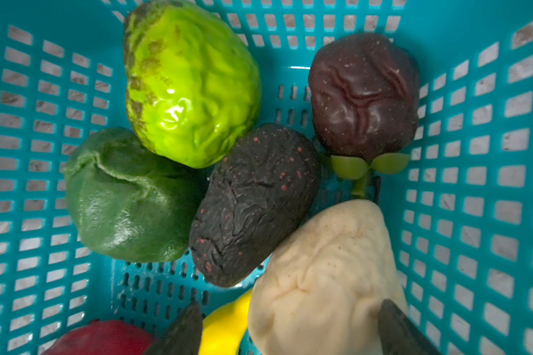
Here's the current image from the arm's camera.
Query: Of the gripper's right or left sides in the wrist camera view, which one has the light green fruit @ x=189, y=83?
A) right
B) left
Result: B
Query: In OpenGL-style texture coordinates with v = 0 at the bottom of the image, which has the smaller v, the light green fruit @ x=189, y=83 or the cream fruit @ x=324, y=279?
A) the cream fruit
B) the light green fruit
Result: A
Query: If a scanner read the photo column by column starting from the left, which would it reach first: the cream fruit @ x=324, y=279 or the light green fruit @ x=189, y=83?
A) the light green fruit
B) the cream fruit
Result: A
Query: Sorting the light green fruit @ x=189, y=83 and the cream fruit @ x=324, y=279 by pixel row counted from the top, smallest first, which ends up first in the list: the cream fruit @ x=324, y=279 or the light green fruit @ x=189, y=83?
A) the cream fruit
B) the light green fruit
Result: B
